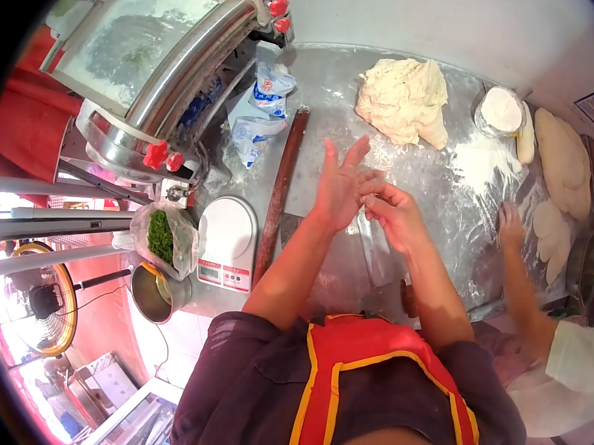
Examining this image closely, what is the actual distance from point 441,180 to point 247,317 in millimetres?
530

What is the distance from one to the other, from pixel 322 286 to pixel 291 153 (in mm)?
314

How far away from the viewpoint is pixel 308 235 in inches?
12.61

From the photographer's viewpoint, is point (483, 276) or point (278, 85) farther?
point (483, 276)

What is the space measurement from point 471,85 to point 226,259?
2.862 feet

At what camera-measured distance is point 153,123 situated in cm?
23.8

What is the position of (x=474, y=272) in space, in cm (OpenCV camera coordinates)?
(47.6, 13.8, 46.9)

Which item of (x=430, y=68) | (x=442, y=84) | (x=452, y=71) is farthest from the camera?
(x=452, y=71)

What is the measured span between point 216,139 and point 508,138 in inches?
34.37

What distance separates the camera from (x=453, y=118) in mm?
473

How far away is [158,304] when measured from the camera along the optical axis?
544 mm

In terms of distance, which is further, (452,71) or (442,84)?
(452,71)

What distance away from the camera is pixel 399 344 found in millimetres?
209

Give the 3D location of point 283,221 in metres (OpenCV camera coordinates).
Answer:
(-0.030, -0.002, 0.530)

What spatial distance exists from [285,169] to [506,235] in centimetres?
59.0

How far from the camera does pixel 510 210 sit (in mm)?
420

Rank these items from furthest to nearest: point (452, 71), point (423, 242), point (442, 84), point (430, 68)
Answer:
point (452, 71) → point (442, 84) → point (430, 68) → point (423, 242)

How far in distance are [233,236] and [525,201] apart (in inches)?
34.01

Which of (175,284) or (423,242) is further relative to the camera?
(175,284)

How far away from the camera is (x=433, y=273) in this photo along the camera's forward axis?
0.960 feet

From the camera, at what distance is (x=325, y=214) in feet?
1.024

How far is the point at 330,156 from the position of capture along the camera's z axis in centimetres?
29.6

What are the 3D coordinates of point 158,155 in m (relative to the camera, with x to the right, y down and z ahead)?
(-0.174, -0.081, 0.236)
